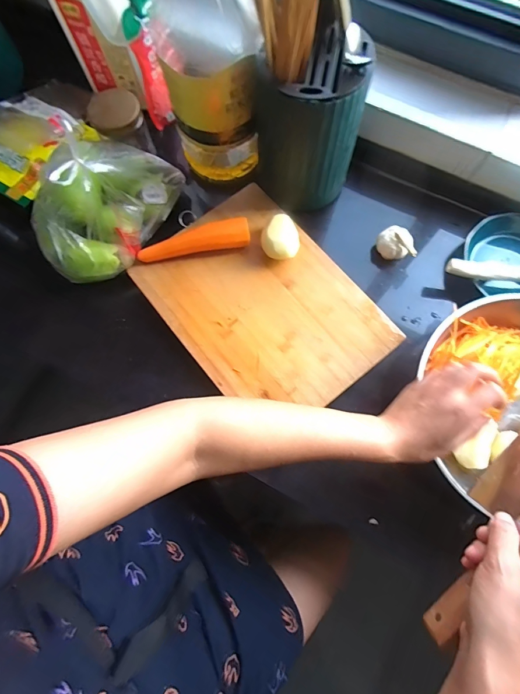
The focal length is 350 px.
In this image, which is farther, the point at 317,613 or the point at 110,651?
the point at 317,613

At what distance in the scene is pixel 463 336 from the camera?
1.661 ft

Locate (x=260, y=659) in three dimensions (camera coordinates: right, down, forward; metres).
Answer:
(0.000, 0.426, 0.473)

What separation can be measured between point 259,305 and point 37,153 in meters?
0.439

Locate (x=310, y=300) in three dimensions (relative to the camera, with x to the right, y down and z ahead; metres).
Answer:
(0.080, -0.074, 0.548)

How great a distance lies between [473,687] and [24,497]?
32.6 cm

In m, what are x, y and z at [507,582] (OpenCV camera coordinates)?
(0.189, 0.181, 0.265)

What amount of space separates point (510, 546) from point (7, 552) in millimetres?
354

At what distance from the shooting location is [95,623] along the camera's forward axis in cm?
34.5

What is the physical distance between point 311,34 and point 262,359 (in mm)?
408

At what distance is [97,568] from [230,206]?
0.549 meters

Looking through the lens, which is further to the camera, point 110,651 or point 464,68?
point 464,68

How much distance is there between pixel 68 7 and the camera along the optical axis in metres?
0.534

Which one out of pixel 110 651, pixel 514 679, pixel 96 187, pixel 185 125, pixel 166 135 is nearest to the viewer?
pixel 514 679

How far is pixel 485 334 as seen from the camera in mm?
504

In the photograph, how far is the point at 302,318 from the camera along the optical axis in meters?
0.533

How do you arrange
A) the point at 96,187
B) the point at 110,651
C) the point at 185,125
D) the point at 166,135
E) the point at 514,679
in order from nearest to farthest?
the point at 514,679 < the point at 110,651 < the point at 96,187 < the point at 185,125 < the point at 166,135

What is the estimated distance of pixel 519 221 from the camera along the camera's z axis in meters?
0.551

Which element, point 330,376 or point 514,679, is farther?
point 330,376

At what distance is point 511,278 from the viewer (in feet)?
1.729

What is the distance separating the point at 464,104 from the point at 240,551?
2.630ft

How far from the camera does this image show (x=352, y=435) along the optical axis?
0.341 m

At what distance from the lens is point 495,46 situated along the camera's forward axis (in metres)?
0.506
